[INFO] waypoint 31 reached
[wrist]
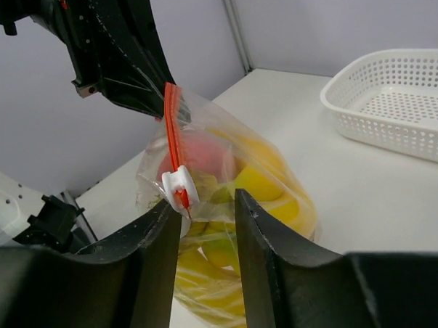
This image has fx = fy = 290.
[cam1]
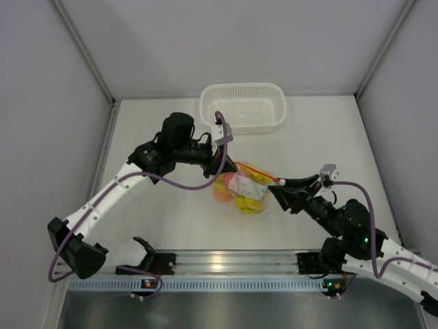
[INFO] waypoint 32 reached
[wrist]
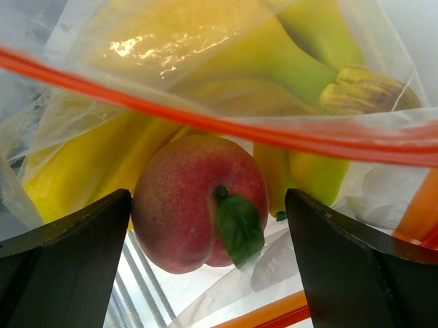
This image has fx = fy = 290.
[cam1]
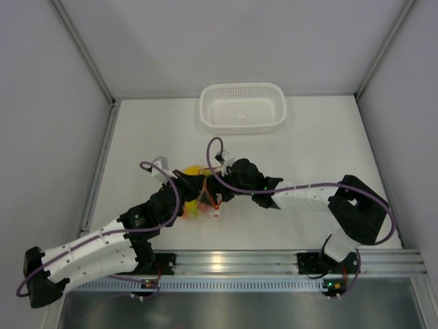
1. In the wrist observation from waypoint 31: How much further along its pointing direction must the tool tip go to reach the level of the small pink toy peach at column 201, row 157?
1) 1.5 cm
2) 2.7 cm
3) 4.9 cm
2) 2.7 cm
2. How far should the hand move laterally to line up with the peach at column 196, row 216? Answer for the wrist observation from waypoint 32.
left: 0.5 cm
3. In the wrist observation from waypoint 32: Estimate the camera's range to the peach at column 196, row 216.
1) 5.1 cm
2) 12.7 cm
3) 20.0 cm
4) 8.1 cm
2) 12.7 cm
